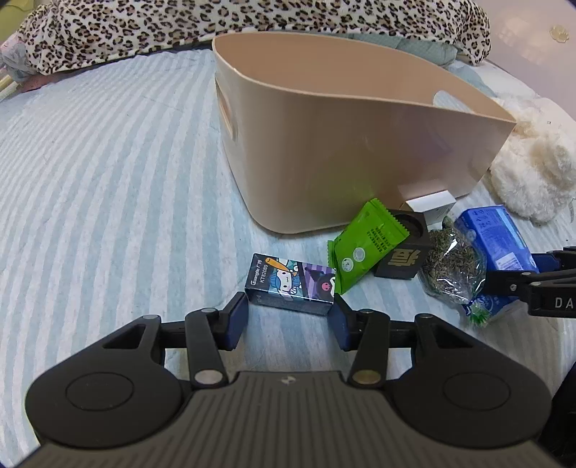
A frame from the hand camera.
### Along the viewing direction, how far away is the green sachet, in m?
0.17 m.

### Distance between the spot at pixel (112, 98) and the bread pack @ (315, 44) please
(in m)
No bread pack visible.

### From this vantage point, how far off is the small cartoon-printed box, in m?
0.14 m.

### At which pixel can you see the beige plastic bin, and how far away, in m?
(345, 143), 0.13 m

